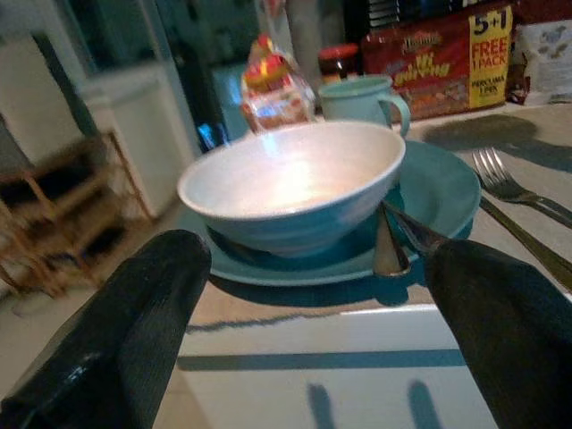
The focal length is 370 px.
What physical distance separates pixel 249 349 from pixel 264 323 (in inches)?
1.13

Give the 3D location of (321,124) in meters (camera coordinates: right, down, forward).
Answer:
(0.027, -0.080, 0.317)

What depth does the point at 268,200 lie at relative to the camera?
296 millimetres

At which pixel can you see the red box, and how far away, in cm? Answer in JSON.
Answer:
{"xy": [439, 55], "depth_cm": 46.2}

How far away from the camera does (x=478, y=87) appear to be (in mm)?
473

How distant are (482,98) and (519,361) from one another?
49.9cm

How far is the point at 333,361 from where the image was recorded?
0.259m

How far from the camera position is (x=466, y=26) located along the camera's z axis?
44.3 cm

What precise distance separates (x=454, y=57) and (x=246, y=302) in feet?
1.368

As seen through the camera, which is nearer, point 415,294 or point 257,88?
point 415,294

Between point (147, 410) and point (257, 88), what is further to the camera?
point (257, 88)

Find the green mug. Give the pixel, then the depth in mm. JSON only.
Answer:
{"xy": [362, 101], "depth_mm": 381}

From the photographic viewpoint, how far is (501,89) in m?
0.471

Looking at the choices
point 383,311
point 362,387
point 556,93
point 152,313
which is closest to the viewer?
point 152,313

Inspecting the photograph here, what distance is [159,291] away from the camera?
0.071 meters

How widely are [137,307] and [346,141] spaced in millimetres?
256

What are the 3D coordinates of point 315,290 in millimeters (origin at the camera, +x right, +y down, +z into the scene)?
(16, 48, 234)

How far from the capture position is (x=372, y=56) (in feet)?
1.589

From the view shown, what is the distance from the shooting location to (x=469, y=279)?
8.1cm
